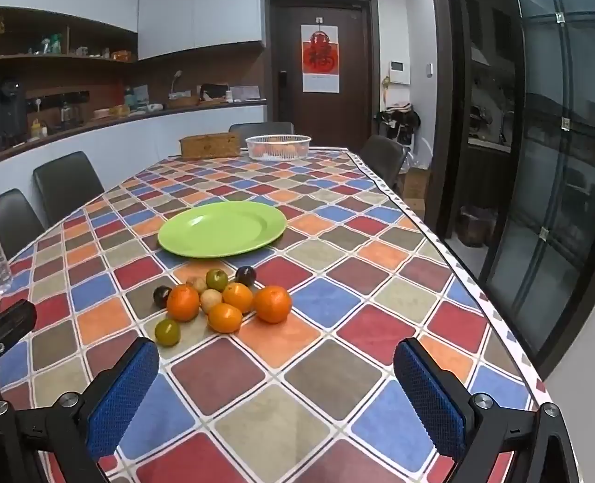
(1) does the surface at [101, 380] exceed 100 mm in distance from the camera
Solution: No.
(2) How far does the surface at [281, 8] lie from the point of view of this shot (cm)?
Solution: About 195.5 cm.
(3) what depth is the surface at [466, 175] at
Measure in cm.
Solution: About 187.9 cm.
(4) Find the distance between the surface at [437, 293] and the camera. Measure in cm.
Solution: About 33.8 cm.
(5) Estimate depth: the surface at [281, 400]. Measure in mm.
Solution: About 209 mm.
